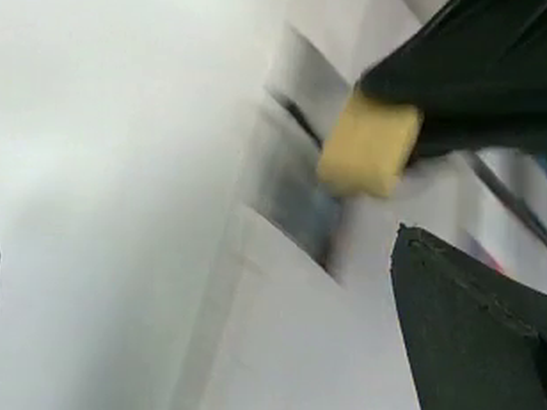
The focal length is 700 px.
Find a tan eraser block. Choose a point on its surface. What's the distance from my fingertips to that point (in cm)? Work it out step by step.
Where the fingertips would meet: at (186, 242), depth ~ 14.9 cm
Tan eraser block: at (366, 149), depth ~ 21.3 cm
Ahead = object depth - fingertip depth = 21.3 - 14.9 = 6.4 cm
Right of the fingertips ~ 5.2 cm
Down from the fingertips ~ -2.0 cm
Straight-line distance = sqrt(ahead**2 + right**2 + down**2) = sqrt(6.4**2 + 5.2**2 + (-2.0)**2) = 8.5 cm
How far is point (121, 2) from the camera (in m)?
0.526
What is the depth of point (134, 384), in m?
0.460
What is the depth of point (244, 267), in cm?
55.9
